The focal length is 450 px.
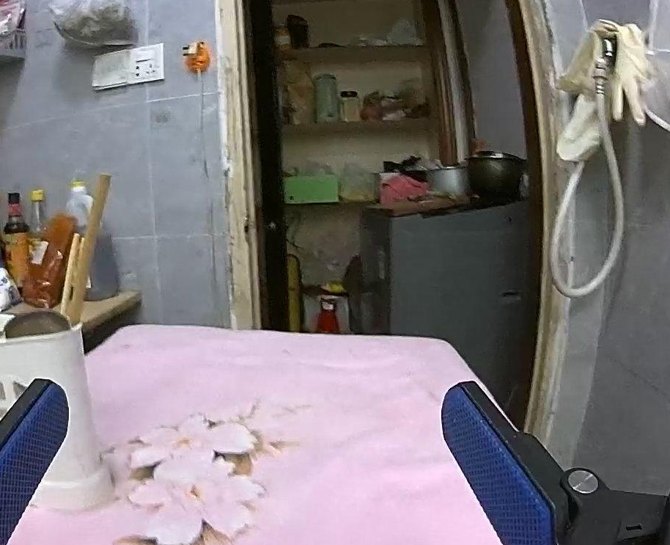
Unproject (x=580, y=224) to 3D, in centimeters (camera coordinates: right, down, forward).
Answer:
(56.2, -10.0, 91.1)

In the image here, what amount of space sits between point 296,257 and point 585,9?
5.104 feet

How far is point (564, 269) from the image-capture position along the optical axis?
924mm

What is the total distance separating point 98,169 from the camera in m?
0.880

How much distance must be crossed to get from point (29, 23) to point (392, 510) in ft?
4.044

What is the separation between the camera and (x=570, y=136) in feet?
2.599

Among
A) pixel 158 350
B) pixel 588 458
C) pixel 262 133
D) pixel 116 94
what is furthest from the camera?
pixel 262 133

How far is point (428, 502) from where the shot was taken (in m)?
0.270

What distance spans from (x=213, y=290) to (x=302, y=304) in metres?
1.152

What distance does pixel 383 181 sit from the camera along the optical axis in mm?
2041

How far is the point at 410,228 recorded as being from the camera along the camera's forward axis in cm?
127.7

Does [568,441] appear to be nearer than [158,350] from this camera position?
No

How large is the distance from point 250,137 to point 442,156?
4.545 feet

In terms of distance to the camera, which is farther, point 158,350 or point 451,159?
point 451,159

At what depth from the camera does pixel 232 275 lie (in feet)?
3.078

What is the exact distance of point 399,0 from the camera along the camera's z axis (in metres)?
2.072

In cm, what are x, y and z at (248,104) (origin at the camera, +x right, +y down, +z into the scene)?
(-18.2, -36.7, 92.7)

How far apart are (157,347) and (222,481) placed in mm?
303

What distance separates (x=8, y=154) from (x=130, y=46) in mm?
415

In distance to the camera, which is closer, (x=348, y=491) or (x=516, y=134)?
(x=348, y=491)

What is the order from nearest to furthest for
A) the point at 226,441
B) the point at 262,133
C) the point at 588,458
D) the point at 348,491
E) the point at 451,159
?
the point at 348,491, the point at 226,441, the point at 588,458, the point at 262,133, the point at 451,159

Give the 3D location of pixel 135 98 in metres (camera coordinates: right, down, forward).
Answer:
(-0.423, -0.380, 0.858)

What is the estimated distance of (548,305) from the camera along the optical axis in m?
0.978
